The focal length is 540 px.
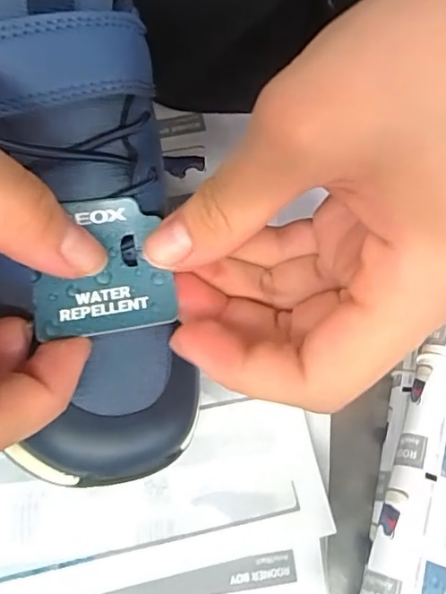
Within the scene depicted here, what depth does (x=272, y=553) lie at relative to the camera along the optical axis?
0.617 ft

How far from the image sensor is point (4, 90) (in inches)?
5.77

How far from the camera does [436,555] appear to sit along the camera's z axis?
0.156m

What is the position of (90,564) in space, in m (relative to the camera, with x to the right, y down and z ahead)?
(-0.043, 0.087, 0.174)

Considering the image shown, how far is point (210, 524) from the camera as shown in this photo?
0.620ft

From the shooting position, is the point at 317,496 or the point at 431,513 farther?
the point at 317,496

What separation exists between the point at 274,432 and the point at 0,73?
0.148 meters

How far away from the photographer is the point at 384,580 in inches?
6.11

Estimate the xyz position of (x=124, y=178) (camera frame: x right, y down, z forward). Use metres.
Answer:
(-0.030, -0.036, 0.166)

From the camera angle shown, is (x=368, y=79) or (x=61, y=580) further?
(x=61, y=580)

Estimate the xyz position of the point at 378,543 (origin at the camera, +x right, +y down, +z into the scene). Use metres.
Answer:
(0.048, 0.076, 0.163)

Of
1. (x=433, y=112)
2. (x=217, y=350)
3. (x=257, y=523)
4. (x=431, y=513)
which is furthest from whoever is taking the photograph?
(x=257, y=523)

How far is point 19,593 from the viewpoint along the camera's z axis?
165 mm

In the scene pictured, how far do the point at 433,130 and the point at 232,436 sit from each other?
0.131m

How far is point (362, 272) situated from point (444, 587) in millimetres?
99

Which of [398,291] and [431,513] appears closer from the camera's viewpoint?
[398,291]

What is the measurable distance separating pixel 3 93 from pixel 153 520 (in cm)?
14.3

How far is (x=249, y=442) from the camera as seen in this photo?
0.202 m

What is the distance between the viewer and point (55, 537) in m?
0.175

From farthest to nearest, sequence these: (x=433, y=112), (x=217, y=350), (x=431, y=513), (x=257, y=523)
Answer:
(x=257, y=523)
(x=431, y=513)
(x=217, y=350)
(x=433, y=112)

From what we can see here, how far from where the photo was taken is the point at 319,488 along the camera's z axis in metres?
0.196

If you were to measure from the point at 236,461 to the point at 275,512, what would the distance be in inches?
0.89

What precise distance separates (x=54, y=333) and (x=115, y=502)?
72 millimetres
